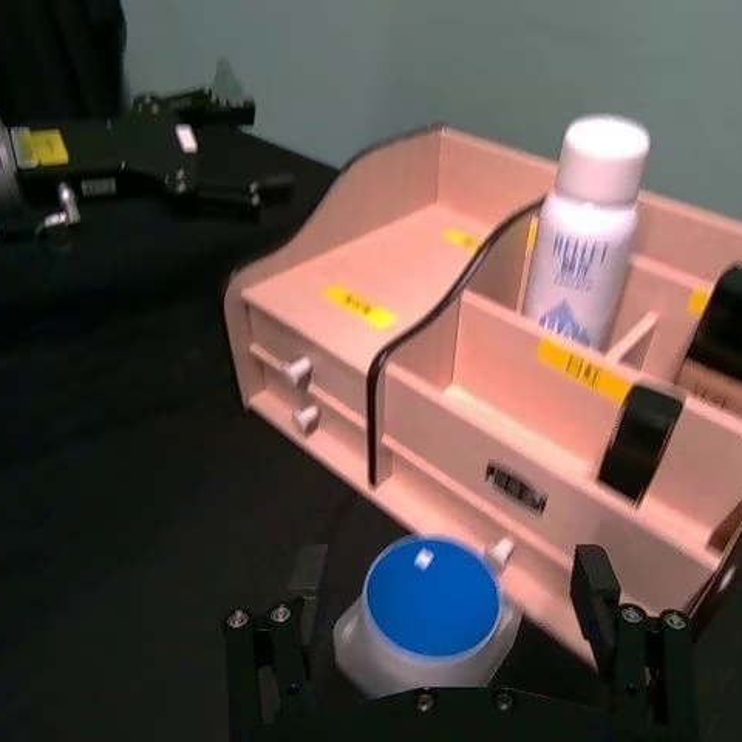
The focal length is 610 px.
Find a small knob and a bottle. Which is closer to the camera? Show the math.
Small knob: pixel (305, 416), depth ~ 34.8 cm
Bottle: pixel (578, 263), depth ~ 26.6 cm
Depths: 26.6 < 34.8
Closer to the camera: bottle
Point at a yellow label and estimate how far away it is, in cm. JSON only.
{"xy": [376, 316], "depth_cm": 32.8}
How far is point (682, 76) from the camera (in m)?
0.434
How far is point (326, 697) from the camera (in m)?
0.255
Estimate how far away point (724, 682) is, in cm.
26.6
